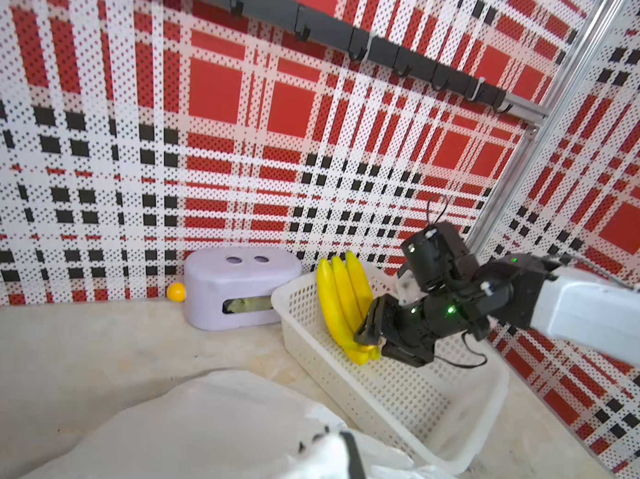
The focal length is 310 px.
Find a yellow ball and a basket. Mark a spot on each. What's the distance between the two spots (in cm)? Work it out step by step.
Yellow ball: at (175, 291), depth ≈ 50.9 cm
Basket: at (429, 409), depth ≈ 54.5 cm
Offset across the image ≈ 46.7 cm
Depth offset = 54.5 - 50.9 = 3.6 cm
Total distance = √(offset across the image² + depth offset²) = √(46.7² + 3.6²) = 46.8 cm
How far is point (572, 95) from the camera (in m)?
0.658
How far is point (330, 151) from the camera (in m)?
0.574
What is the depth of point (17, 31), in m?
0.340
